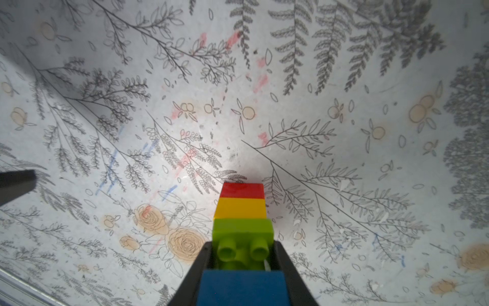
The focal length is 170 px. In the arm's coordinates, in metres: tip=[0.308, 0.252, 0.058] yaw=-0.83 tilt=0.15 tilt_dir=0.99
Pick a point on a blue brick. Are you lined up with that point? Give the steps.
Blue brick: at (242, 287)
Spot straight below the gripper: (243, 250)
Gap right in the image ≈ 0.000 m
Gap up in the image ≈ 0.013 m (measured in the arm's xy plane; from this camera angle, the point appears below the landing spot)
Image right, in the arm's axes = (cos(yaw), sin(yaw)) = (cos(-0.83), sin(-0.83)) = (0.675, -0.738)
Image up, in the arm's axes = (-sin(yaw), cos(yaw)) = (0.738, 0.675)
Move = gap right * image right + gap up * image up = 0.000 * (0.675, -0.738) + 0.013 * (0.738, 0.675) = (0.010, 0.009) m
Goal = tip + move = (0.308, 0.252) + (0.010, 0.009) = (0.318, 0.261) m
Distance to move = sqrt(0.010^2 + 0.009^2) = 0.013 m
Lined up (within 0.02 m)? 0.013 < 0.02, so yes
